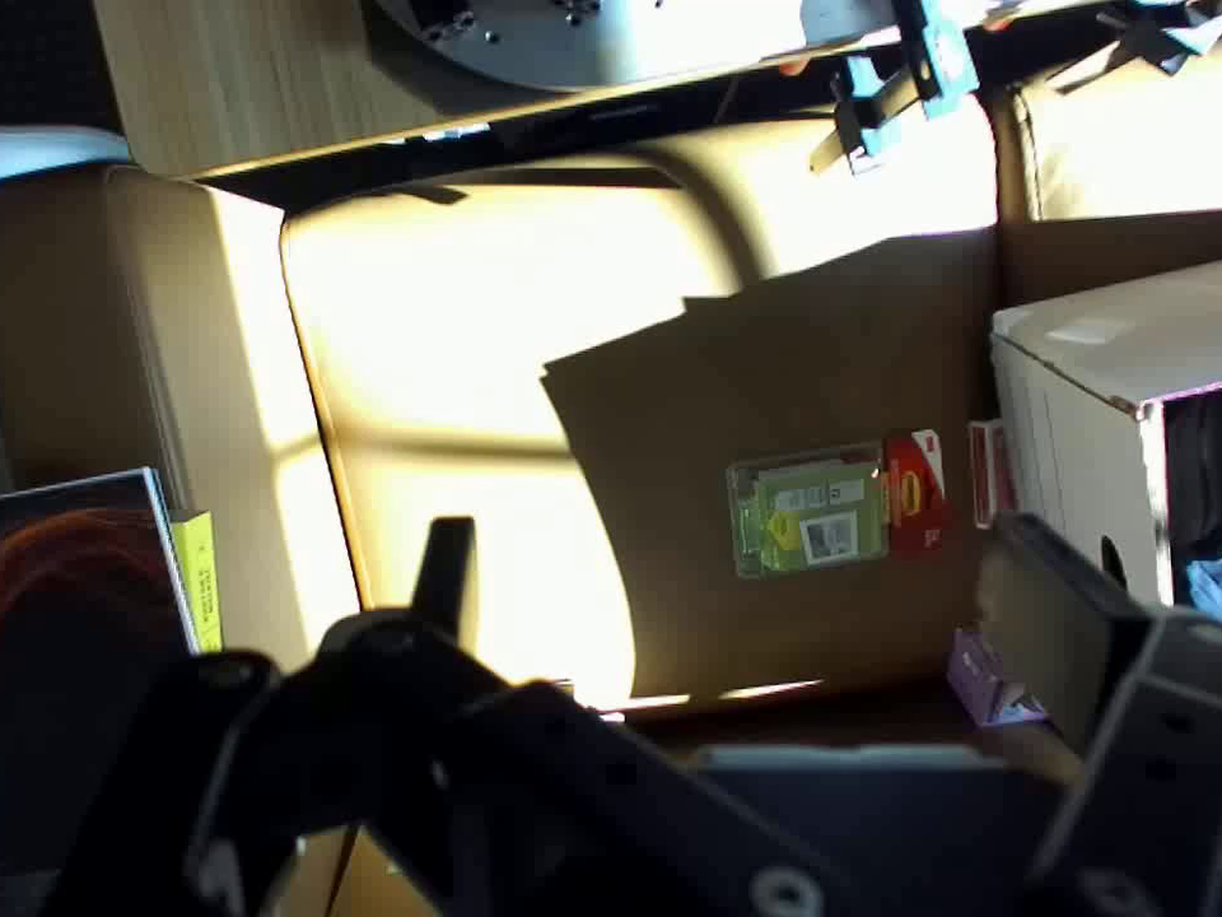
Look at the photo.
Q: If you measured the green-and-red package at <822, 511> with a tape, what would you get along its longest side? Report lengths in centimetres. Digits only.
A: 17.2
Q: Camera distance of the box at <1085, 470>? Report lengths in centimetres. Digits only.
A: 58.1
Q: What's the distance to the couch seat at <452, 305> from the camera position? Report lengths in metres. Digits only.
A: 0.743
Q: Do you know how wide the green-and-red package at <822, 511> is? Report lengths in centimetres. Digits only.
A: 9.4
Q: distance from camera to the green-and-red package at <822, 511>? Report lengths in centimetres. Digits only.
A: 74.2
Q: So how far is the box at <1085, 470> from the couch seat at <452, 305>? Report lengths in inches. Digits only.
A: 18.2
